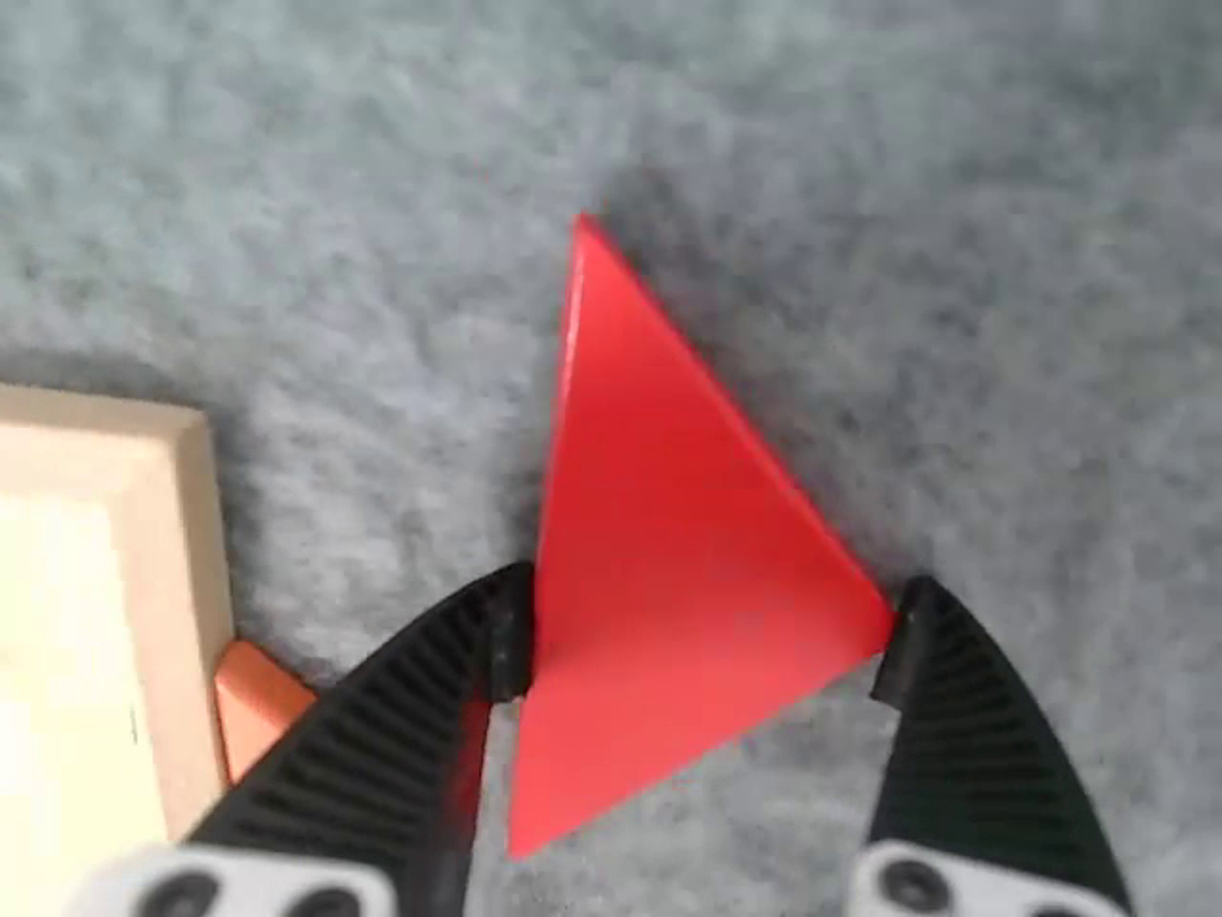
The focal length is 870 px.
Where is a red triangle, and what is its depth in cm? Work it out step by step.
Pixel: (701, 602)
Endpoints: (542, 535), (860, 570)
Span in the image = sqrt((860 - 542)**2 + (570 - 535)**2) = 320 px
True span ~ 4.0 cm
Depth = focal length * true span / span in the image = 870 * 4.0 / 320 = 10.9 cm
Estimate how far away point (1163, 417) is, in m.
0.106
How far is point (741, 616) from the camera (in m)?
0.111
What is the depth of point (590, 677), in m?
0.117
